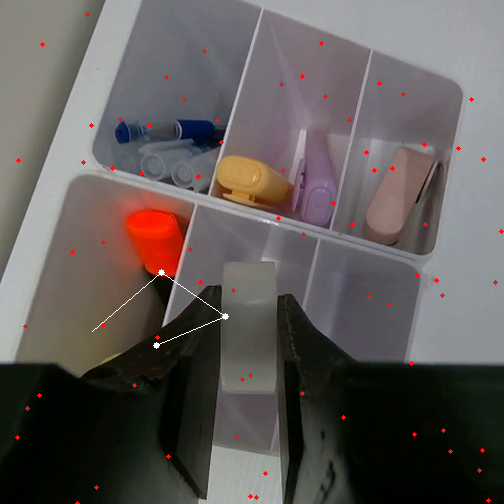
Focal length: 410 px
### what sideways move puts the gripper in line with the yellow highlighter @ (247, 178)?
left by 2 mm

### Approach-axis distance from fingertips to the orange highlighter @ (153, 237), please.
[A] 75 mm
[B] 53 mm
B

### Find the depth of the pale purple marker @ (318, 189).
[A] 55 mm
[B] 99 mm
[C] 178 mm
C

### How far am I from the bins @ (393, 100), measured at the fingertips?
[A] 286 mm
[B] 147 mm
B

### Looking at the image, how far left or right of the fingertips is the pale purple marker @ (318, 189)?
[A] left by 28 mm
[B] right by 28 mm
B

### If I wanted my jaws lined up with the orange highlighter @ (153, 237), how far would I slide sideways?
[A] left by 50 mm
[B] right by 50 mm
A

